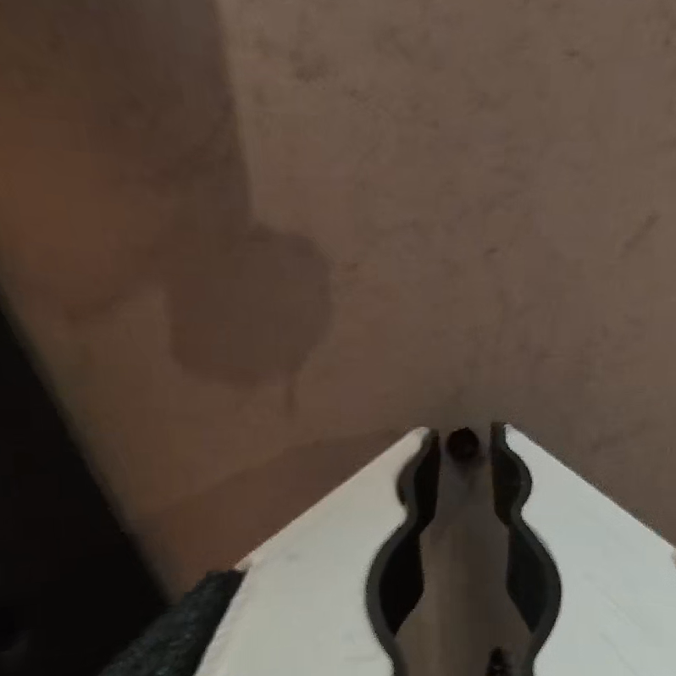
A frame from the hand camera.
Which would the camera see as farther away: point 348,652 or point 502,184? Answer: point 502,184
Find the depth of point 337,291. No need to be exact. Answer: 16 centimetres
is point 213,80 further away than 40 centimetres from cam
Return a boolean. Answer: false
